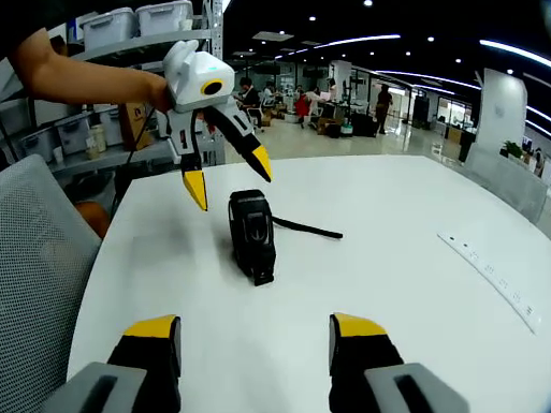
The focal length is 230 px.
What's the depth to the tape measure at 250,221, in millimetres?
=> 251 millimetres
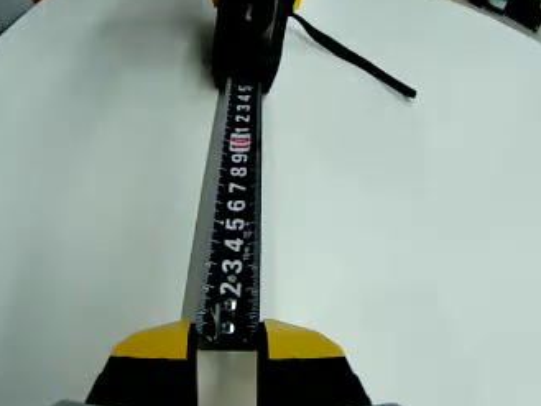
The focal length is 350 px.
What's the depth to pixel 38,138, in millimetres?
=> 174 millimetres
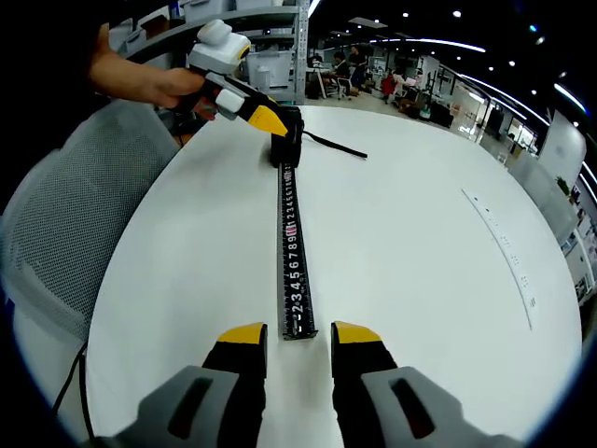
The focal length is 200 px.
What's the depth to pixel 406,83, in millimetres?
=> 3569 millimetres
